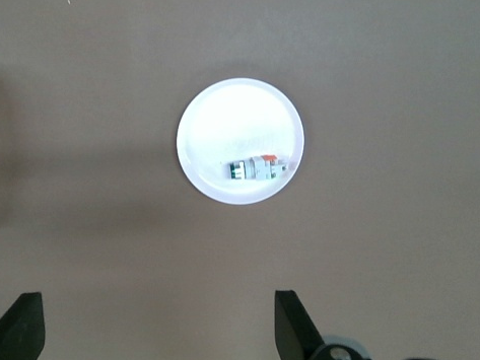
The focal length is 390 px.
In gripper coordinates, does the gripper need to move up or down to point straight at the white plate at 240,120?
It's up in the gripper's frame.
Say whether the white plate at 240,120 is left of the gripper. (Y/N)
N
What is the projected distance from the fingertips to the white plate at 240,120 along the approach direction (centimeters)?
Around 42.8 cm forward.
